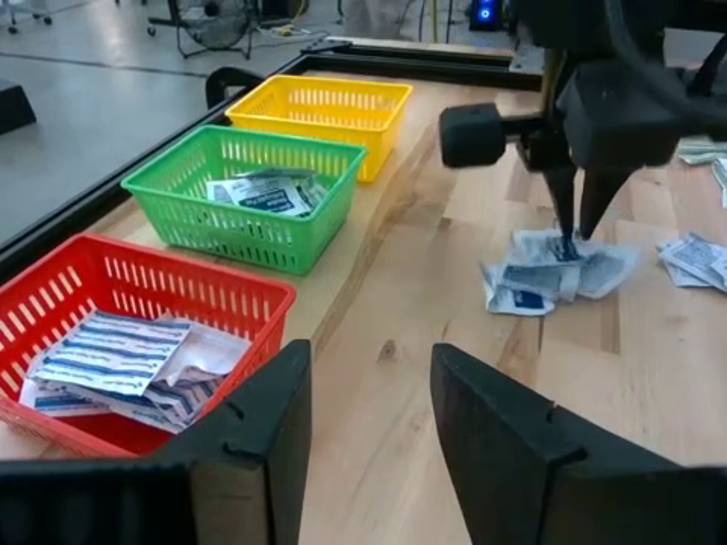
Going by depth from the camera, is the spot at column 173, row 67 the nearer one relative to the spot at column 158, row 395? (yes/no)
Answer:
No
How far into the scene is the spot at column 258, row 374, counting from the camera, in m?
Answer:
The spot at column 258, row 374 sits about 0.086m away.
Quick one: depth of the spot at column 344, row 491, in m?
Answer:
0.226m or so.
